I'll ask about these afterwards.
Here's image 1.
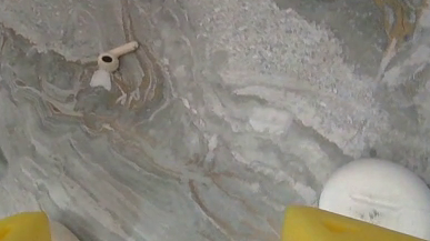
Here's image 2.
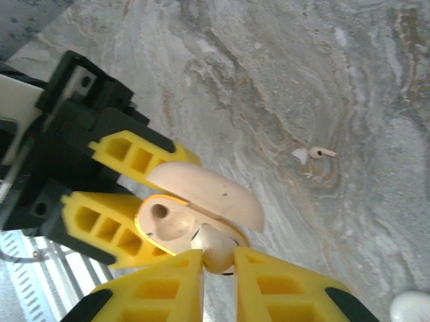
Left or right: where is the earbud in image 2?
right
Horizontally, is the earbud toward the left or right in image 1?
left
